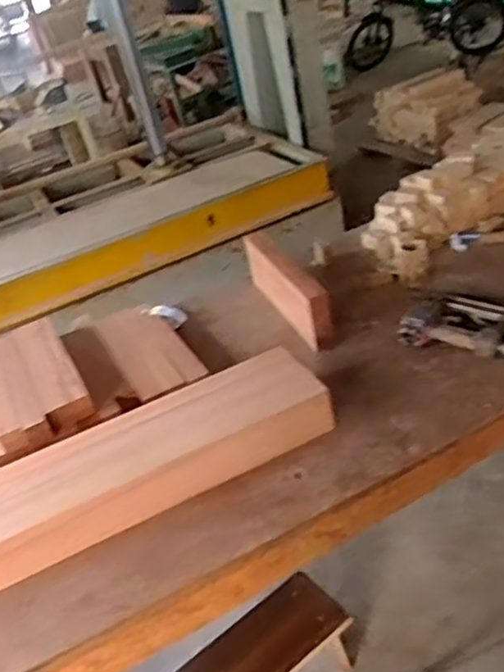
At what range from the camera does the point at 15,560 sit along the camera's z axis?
99.6 centimetres

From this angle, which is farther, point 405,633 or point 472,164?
point 405,633

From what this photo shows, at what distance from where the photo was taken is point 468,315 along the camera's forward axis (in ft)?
3.914

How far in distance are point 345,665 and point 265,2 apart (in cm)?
209.9

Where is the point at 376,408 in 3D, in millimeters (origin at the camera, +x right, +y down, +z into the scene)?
(212, 124, 1100)

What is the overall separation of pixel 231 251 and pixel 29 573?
5.409 ft

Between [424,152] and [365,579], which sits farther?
[424,152]

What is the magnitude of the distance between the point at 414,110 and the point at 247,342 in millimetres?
1561

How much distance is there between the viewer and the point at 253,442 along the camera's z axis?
1.054 metres

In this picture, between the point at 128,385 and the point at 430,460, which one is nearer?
the point at 430,460

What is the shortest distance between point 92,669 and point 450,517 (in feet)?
3.386

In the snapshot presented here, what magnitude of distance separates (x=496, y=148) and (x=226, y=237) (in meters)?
1.257

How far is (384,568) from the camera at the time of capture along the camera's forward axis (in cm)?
160.6

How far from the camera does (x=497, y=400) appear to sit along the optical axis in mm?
1092

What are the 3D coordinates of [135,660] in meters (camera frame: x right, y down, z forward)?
(-0.178, 0.497, 0.978)

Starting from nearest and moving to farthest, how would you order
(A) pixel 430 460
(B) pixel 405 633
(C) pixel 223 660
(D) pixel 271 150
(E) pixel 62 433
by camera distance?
(A) pixel 430 460
(E) pixel 62 433
(C) pixel 223 660
(B) pixel 405 633
(D) pixel 271 150

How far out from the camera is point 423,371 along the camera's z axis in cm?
117.8

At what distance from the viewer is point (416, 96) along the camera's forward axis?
243.7cm

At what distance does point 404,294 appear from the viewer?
4.527 feet

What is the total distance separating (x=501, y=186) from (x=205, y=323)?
69.8cm

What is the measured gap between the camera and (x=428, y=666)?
1.482 meters

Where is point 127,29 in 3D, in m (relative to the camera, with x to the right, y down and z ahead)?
(-0.443, -1.086, 2.319)

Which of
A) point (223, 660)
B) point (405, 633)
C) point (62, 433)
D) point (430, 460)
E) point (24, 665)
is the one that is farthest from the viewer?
point (405, 633)
